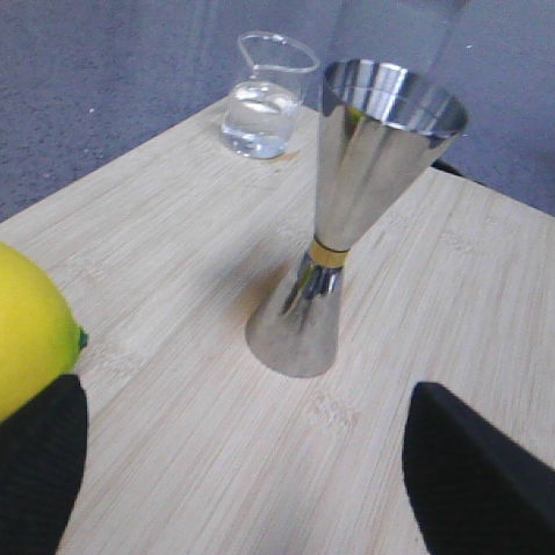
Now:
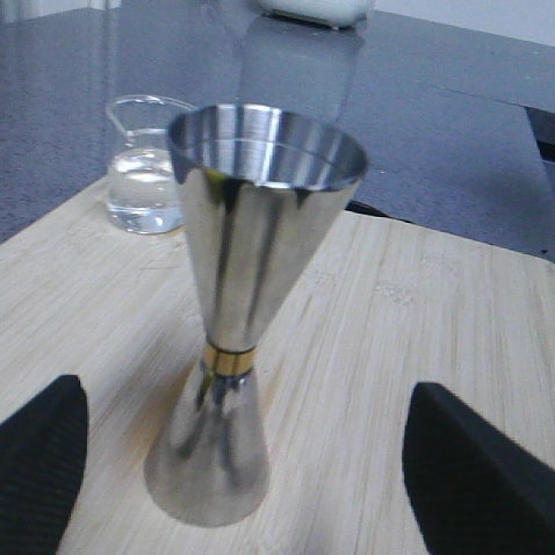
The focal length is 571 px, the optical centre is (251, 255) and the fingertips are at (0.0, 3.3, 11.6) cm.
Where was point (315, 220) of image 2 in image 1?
[419, 158]
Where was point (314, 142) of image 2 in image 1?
[427, 100]
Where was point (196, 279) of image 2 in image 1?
[319, 188]
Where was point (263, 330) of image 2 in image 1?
[358, 237]
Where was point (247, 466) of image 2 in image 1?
[326, 339]
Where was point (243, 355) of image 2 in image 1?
[339, 254]
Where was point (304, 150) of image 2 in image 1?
[419, 105]
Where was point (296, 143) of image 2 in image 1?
[413, 98]
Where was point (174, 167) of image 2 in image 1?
[323, 102]
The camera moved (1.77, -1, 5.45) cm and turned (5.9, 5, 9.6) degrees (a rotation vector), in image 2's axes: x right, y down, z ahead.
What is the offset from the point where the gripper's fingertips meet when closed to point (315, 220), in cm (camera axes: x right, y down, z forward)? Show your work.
Same point in image 1: (419, 158)
Lens distortion: small
With the camera's turn undone = (419, 158) rotated by (-5.9, -5, -9.6) degrees = (351, 197)
Parallax in x = 351 - 315 = 36 px
Pixels from centre = 351 - 251 = 100 px
Depth = (focal length · move right - pixels from centre · move ahead) / parallax = (571 · 1.77 - 100 · 5.45) / 36 = (1010.67 - 545) / 36 = 465.67 / 36 = 12.9 cm
Right of the camera = (x - centre x) · depth / focal length = (315 - 251) · 12.9 / 571 = 1.4 cm
Down from the camera = (y - centre y) · depth / focal length = (220 - 255) · 12.9 / 571 = -0.8 cm
Offset = (right, down, depth) - fingertips = (1.4, -0.8, 12.9) - (0.0, 3.3, 11.6) = (1.4, -4.1, 1.3) cm
Between the fingers? no
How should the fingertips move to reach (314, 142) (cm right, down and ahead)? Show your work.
Same point in image 1: (427, 100)
Lens distortion: small
With the camera's turn undone = (427, 100) rotated by (-5.9, -5, -9.6) degrees = (348, 142)
Parallax in x = 348 - 314 = 34 px
Pixels from centre = 348 - 251 = 97 px
Depth = (focal length · move right - pixels from centre · move ahead) / parallax = (571 · 1.77 - 97 · 5.45) / 34 = (1010.67 - 528.65) / 34 = 482.02 / 34 = 14.2 cm
Right of the camera = (x - centre x) · depth / focal length = (314 - 251) · 14.2 / 571 = 1.6 cm
Down from the camera = (y - centre y) · depth / focal length = (142 - 255) · 14.2 / 571 = -2.8 cm
Offset = (right, down, depth) - fingertips = (1.6, -2.8, 14.2) - (0.0, 3.3, 11.6) = (1.6, -6.1, 2.6) cm
Between the fingers? no
